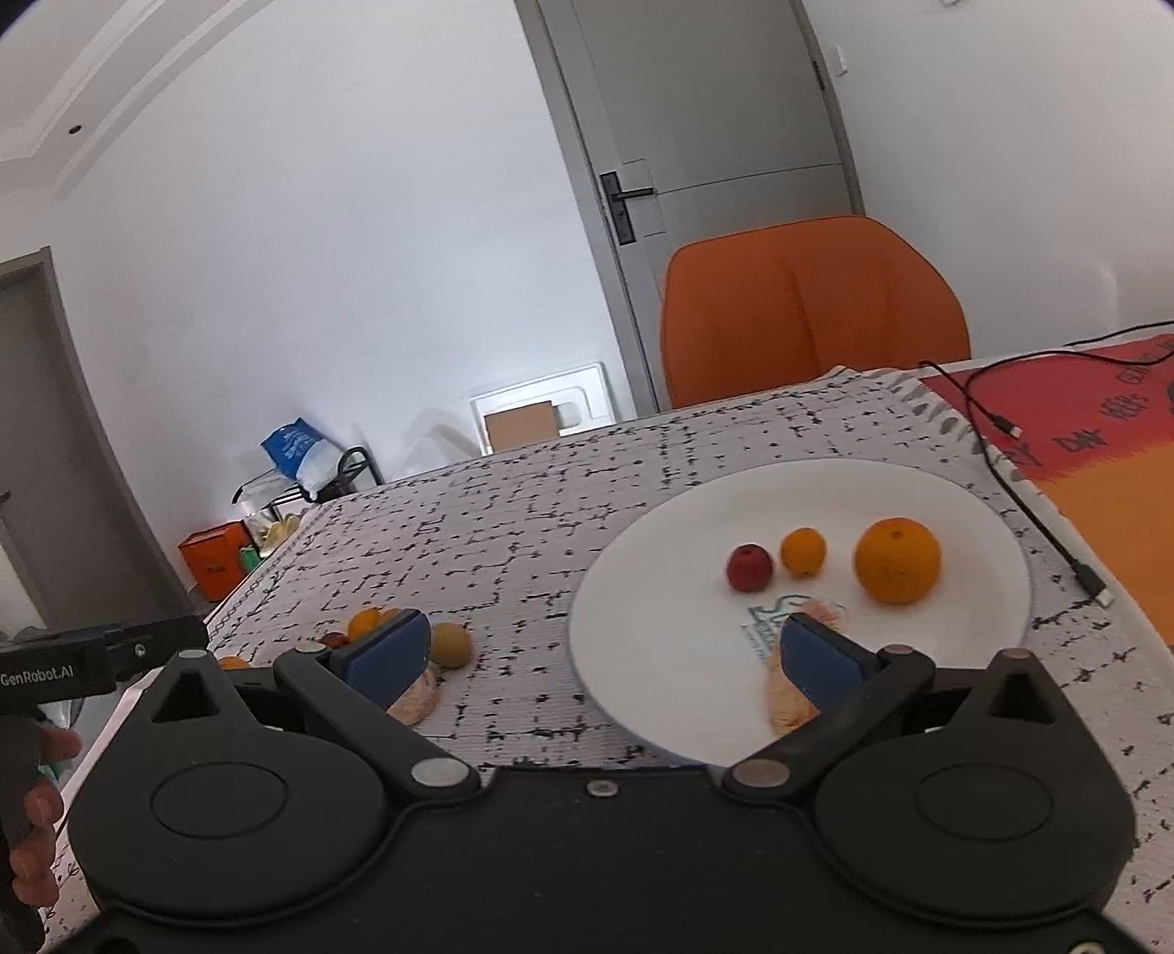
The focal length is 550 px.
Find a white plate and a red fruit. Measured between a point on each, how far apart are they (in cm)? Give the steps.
White plate: pixel (666, 647), depth ≈ 24.7 cm
Red fruit: pixel (752, 568), depth ≈ 26.4 cm
Offset in the image plane ≈ 5.6 cm
Depth offset = 26.4 - 24.7 = 1.7 cm
Distance = sqrt(offset in the image plane^2 + depth offset^2) = sqrt(5.6^2 + 1.7^2) = 5.9 cm
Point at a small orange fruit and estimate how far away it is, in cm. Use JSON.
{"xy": [899, 555], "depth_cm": 21.9}
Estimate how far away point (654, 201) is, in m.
1.51
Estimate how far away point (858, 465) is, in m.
0.29
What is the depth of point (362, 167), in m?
1.49
